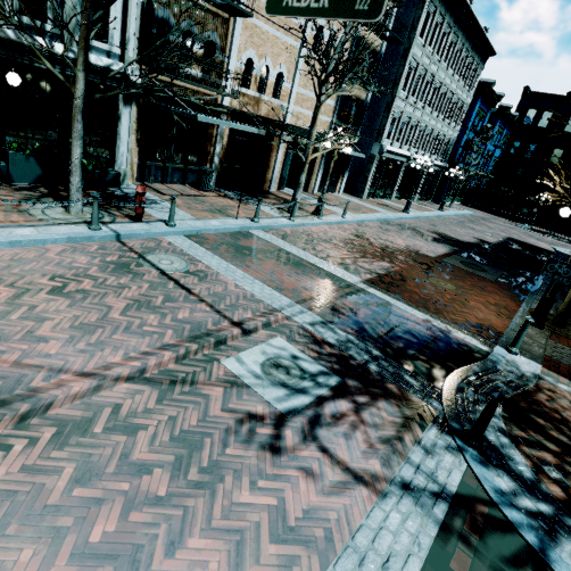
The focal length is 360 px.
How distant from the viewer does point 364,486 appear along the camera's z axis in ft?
13.2

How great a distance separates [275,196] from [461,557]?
641 inches

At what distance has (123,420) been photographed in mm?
4069

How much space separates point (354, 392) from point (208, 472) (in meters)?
2.52

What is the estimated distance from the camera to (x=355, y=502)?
3.84 metres

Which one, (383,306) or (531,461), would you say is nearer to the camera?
(531,461)

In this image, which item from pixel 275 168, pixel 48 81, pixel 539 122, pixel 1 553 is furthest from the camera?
pixel 539 122

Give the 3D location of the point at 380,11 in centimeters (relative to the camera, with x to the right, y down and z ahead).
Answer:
(99, -286, 371)

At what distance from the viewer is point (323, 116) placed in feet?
64.6

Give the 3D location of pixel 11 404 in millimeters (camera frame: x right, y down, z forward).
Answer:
(-2887, 1249, 3919)

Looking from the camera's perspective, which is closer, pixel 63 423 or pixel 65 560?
pixel 65 560

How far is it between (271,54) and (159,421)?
1606 cm

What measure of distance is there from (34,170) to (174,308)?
7239 mm

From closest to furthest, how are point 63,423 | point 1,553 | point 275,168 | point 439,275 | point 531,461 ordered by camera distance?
point 1,553 → point 63,423 → point 531,461 → point 439,275 → point 275,168

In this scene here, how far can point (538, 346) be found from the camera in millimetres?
8486

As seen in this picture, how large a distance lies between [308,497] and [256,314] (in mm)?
3645

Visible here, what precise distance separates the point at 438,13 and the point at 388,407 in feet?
85.9

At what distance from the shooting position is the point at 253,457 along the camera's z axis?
403cm

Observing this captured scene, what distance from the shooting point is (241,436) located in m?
4.26

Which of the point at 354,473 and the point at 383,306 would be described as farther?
the point at 383,306

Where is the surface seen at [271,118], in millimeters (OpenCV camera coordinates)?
(-646, -7750, 16685)

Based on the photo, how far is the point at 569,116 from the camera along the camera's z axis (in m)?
44.1

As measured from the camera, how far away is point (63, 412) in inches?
157
